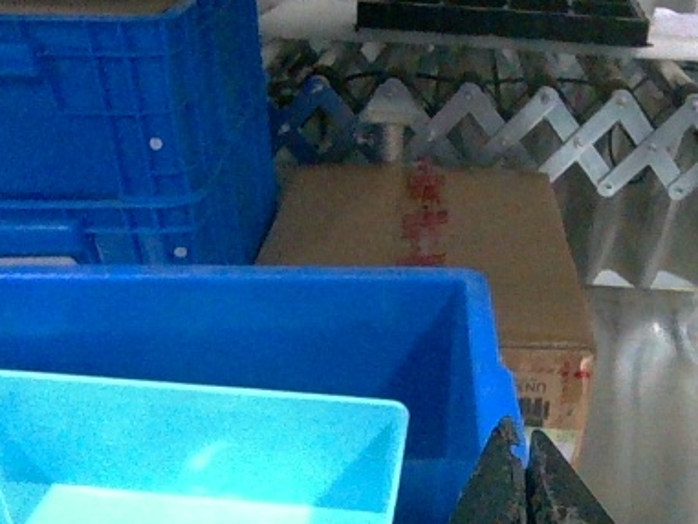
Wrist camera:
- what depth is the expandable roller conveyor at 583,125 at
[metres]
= 1.074
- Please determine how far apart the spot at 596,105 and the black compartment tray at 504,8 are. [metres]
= 0.252
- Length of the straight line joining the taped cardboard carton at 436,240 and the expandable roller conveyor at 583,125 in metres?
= 0.347
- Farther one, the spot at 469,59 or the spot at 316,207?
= spot at 469,59
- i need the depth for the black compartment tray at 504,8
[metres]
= 1.211
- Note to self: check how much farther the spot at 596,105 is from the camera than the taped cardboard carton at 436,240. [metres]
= 0.180
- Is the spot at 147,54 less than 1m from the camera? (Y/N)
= Y
